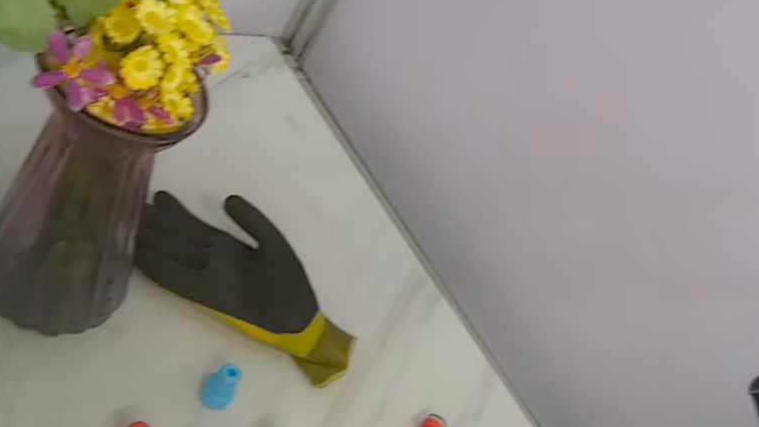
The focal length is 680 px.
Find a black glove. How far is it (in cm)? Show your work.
Location: (249, 286)
Endpoints: (224, 320), (280, 233)
Size in the image = √((280 − 224)² + (320 − 233)²) = 103 px
Real size ≈ 10.0 cm
Distance = focal length × real size / size in the image = 680 × 10.0 / 103 = 66.0 cm
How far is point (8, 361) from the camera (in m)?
0.487
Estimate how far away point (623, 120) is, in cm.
71.8
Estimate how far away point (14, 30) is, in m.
0.358
